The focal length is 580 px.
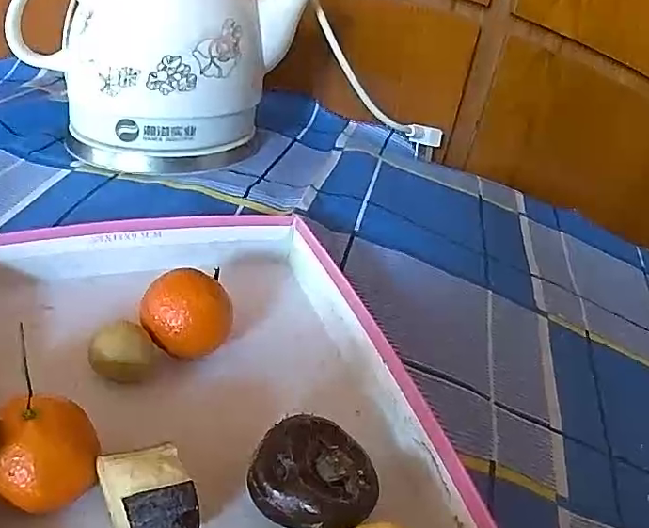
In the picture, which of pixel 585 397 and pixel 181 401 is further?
pixel 585 397

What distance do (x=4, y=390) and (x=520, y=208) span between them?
44.9 centimetres

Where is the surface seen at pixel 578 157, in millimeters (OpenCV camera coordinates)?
(262, -121, 553)

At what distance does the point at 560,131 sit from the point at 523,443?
1.275ft

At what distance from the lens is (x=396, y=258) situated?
0.37 metres

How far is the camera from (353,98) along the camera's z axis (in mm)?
573

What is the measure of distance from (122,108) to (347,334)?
23.5 cm

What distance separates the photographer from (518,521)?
219 millimetres

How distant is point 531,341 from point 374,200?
0.15 metres

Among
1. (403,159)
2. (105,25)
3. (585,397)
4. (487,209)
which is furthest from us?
(403,159)

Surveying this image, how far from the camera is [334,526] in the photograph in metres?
0.18

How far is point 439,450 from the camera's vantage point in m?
0.20

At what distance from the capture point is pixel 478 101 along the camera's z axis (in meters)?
0.56

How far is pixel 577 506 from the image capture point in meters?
0.24

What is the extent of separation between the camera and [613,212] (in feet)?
1.87

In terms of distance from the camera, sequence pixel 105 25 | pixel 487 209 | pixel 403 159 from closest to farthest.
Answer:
pixel 105 25 < pixel 487 209 < pixel 403 159

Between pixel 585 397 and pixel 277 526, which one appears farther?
pixel 585 397

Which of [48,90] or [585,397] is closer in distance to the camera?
[585,397]

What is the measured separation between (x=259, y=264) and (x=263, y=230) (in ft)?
0.07

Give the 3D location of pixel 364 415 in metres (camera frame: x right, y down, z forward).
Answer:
(0.018, 0.064, 0.242)

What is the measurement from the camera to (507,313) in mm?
356

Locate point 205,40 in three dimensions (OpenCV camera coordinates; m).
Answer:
(-0.073, -0.156, 0.371)

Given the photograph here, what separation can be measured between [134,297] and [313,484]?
14.3 centimetres
